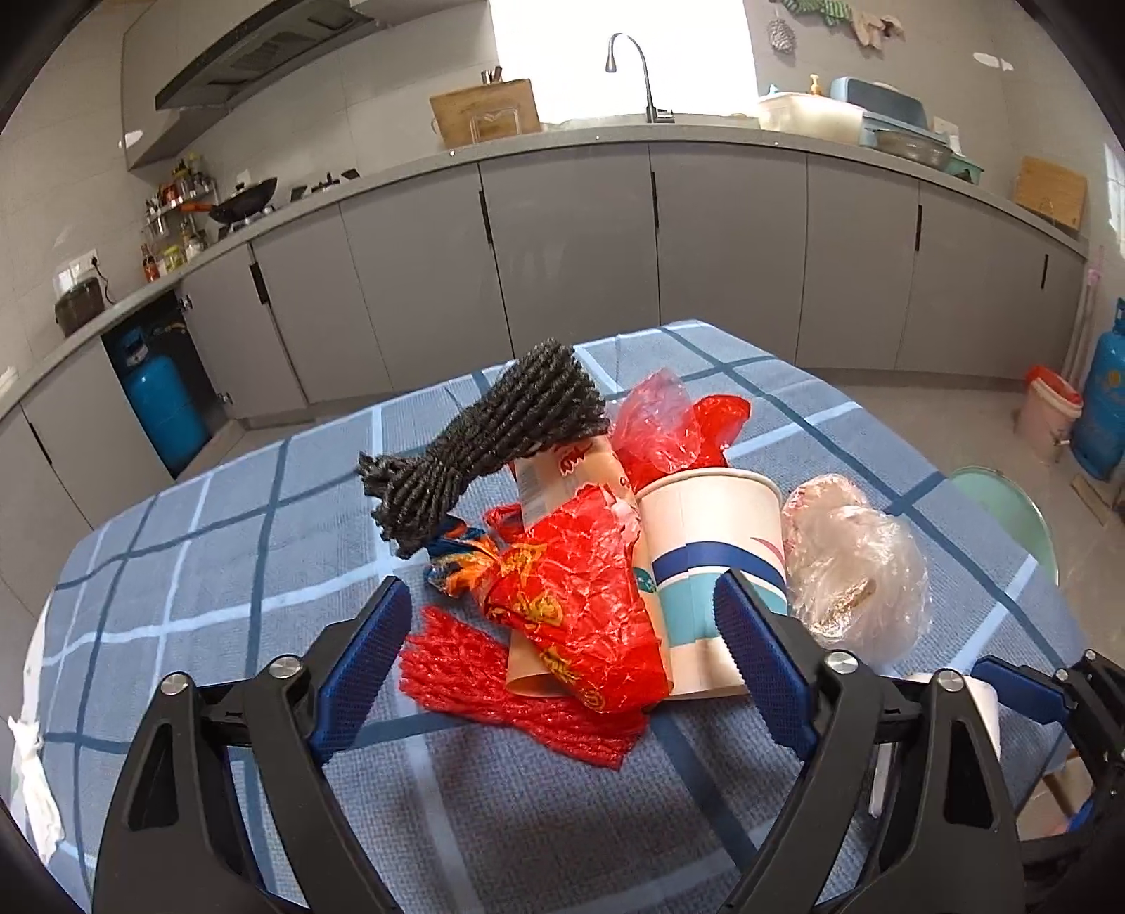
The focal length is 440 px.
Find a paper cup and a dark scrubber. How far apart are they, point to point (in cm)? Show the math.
Paper cup: at (709, 522), depth ≈ 15.9 cm
Dark scrubber: at (545, 401), depth ≈ 18.0 cm
Offset in the image plane ≈ 7.9 cm
Depth offset = 18.0 - 15.9 = 2.1 cm
Straight-line distance = √(offset in the image plane² + depth offset²) = √(7.9² + 2.1²) = 8.2 cm
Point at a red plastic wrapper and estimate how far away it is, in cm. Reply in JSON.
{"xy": [661, 436], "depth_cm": 19.5}
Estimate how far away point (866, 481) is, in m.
0.24
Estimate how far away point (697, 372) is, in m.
0.38
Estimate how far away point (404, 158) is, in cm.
130.3
